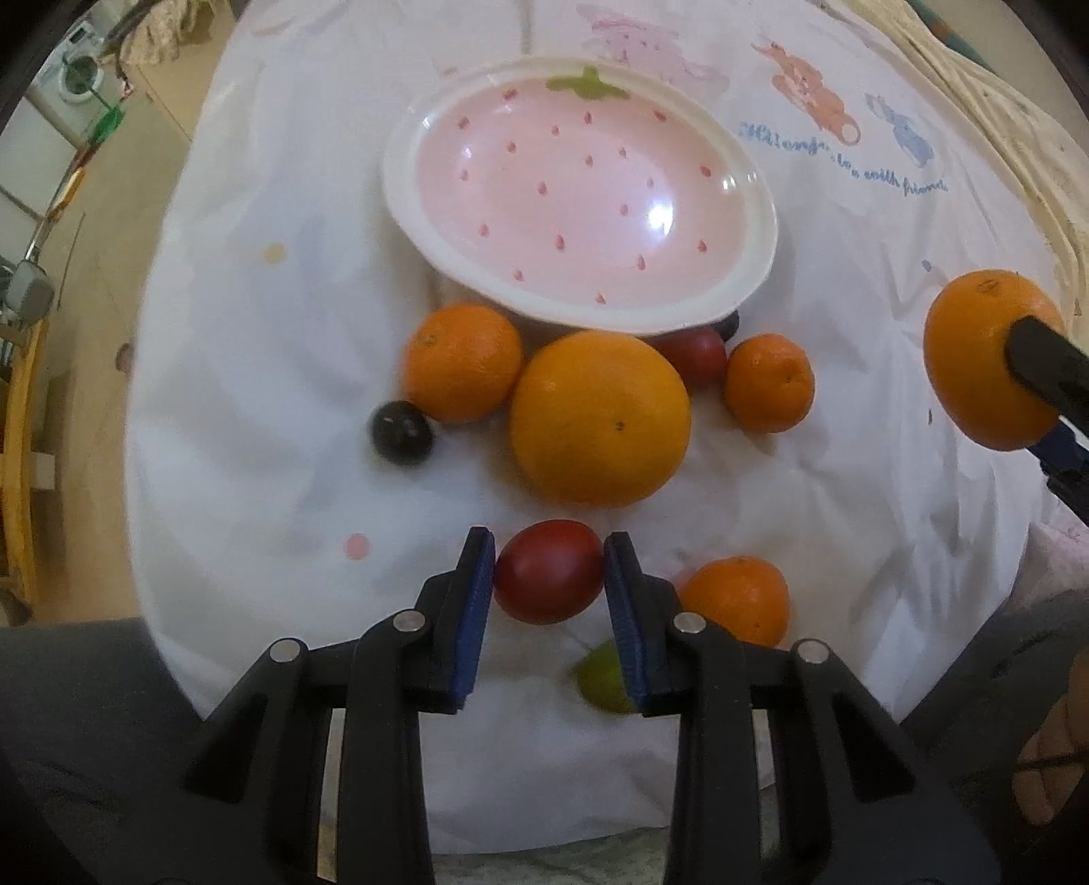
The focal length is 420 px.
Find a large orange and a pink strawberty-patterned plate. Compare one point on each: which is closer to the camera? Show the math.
Large orange: pixel (599, 407), depth ~ 12.6 cm
Pink strawberty-patterned plate: pixel (576, 192), depth ~ 19.0 cm
Compare the depths: 12.6 < 19.0
Closer: large orange
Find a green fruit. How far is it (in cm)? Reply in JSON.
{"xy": [599, 677], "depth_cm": 12.4}
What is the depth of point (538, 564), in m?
0.113
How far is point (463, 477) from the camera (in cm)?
15.2
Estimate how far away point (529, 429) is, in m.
0.133
